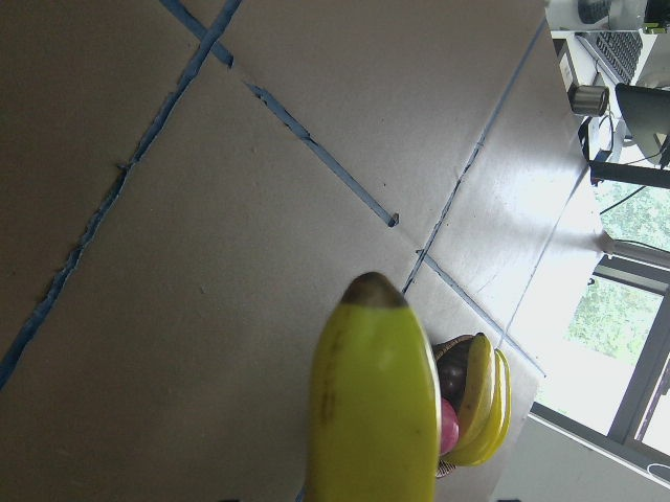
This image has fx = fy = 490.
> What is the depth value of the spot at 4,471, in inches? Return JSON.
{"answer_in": 13.0}
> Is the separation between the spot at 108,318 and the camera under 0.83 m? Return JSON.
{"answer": true}
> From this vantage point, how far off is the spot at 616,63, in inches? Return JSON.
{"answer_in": 47.4}
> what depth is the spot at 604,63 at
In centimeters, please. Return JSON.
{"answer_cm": 115.4}
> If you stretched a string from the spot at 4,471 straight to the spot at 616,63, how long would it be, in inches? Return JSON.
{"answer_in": 55.7}
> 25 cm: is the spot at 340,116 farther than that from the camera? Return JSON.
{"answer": true}
